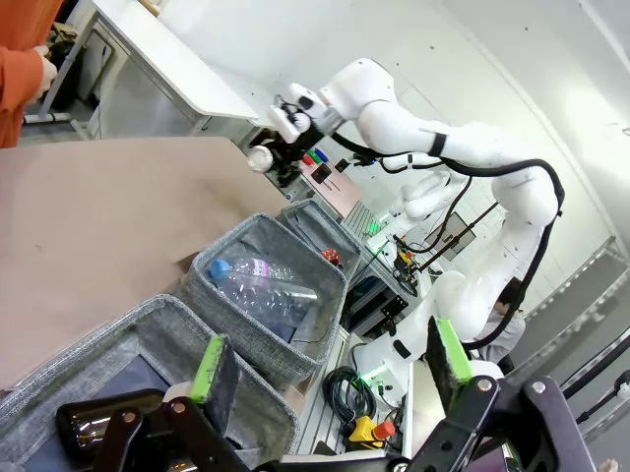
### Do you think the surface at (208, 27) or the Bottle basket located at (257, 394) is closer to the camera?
Bottle basket located at (257, 394)

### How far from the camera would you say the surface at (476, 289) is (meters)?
0.759

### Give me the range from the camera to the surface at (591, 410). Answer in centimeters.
107.3

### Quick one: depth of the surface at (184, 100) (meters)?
1.132

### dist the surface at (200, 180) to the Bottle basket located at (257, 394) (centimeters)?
53.9

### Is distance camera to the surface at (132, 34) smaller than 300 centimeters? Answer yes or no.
yes

